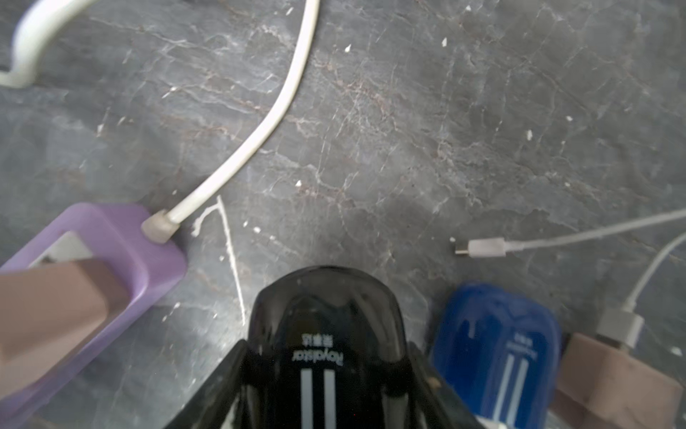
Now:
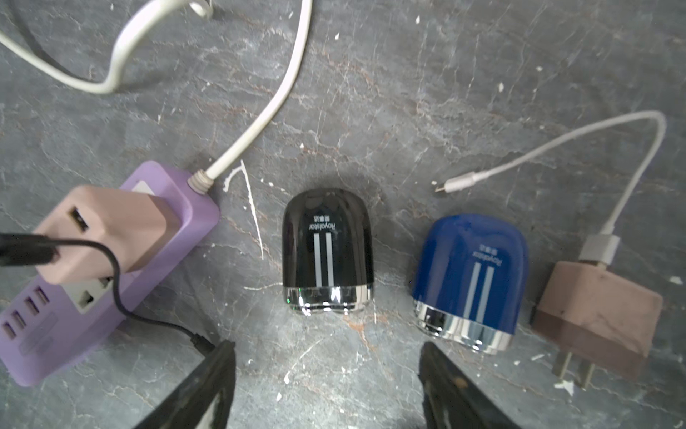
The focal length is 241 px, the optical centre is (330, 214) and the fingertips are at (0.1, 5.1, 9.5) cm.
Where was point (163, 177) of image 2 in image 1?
[103, 228]
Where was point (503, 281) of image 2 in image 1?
[536, 376]
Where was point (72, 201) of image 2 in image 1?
out of view
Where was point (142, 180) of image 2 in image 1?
[71, 230]
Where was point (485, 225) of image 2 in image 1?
[516, 305]
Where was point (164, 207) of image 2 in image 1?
[103, 276]
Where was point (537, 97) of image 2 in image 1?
[565, 150]
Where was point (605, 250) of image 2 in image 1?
[629, 332]
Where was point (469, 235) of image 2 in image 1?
[501, 319]
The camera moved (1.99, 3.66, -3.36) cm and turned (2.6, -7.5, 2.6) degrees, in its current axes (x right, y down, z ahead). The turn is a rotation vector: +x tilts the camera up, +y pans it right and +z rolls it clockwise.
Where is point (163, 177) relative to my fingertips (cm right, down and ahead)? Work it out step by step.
In image 1: (103, 228)
Lens distortion: small
Without the rotation = (103, 228) rotated by (-2.6, 7.5, -2.6) degrees = (156, 246)
Disparity in y = 246 − 177 = 69 px
Pixels from centre = 246 − 214 = 32 px
Depth = (focal length × move down − pixels from centre × move ahead) / disparity = (241 × 3.66 − 32 × (-3.36)) / 69 = (882.06 − (-107.52)) / 69 = 989.58 / 69 = 14.3 cm
Right of the camera = (x − centre x) × depth / focal length = (163 − 330) × 14.3 / 241 = -9.9 cm
Down from the camera = (y − centre y) × depth / focal length = (177 − 214) × 14.3 / 241 = -2.2 cm
Offset = (right, down, depth) − fingertips = (-9.9, -2.2, 14.3) − (0.1, 5.1, 9.5) = (-10.0, -7.3, 4.8) cm
Is that point where the fingertips would close? no
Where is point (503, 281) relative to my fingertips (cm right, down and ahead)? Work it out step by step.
In image 1: (536, 376)
Lens distortion: small
Without the rotation = (536, 376) rotated by (-2.6, 7.5, -2.6) degrees = (616, 405)
Disparity in y = 405 − 281 = 124 px
Pixels from centre = 405 − 214 = 191 px
Depth = (focal length × move down − pixels from centre × move ahead) / disparity = (241 × 3.66 − 191 × (-3.36)) / 124 = (882.06 − (-641.76)) / 124 = 1523.82 / 124 = 12.3 cm
Right of the camera ≈ 8.9 cm
Down from the camera ≈ 3.2 cm
Offset = (right, down, depth) − fingertips = (8.9, 3.2, 12.3) − (0.1, 5.1, 9.5) = (8.8, -1.9, 2.8) cm
Is that point where the fingertips would close? no
